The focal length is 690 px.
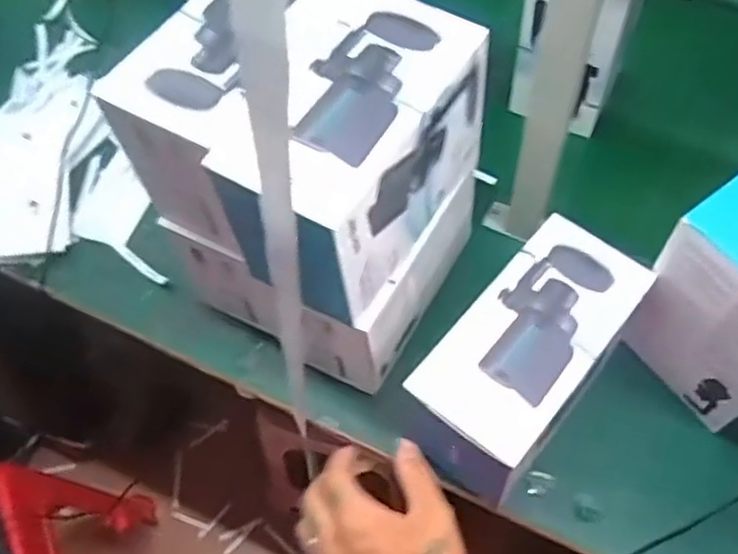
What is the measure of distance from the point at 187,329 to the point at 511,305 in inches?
14.40

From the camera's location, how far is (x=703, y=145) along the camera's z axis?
90.2 centimetres

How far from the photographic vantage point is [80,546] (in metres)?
1.335

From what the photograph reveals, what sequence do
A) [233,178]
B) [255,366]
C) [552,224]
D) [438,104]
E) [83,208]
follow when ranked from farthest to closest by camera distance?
[83,208]
[255,366]
[552,224]
[438,104]
[233,178]

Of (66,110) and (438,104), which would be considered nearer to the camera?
(438,104)

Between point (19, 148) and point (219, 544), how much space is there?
0.843 metres

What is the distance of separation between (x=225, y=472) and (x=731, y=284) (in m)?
1.149

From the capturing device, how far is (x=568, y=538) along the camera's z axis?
2.081ft

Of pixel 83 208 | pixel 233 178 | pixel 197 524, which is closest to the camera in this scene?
pixel 233 178

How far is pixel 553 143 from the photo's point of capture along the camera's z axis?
889 mm

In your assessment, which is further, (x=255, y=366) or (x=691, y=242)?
(x=255, y=366)

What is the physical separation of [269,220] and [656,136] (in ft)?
2.108

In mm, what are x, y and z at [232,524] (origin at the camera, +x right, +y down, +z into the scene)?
(-272, 501, 1406)

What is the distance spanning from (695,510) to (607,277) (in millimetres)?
248

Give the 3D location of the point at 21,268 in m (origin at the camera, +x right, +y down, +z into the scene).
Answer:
(-0.391, -0.006, 0.840)

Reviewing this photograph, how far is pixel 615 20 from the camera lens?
0.747m

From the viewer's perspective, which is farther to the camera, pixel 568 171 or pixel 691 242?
pixel 568 171

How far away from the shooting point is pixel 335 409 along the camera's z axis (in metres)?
0.721

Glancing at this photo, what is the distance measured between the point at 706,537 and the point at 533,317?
27.8 cm

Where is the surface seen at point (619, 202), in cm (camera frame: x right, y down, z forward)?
(34.6, -10.3, 93.6)

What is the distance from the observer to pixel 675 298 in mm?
601

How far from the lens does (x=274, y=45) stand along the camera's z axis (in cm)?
34.1

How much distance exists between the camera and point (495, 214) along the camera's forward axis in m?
0.822
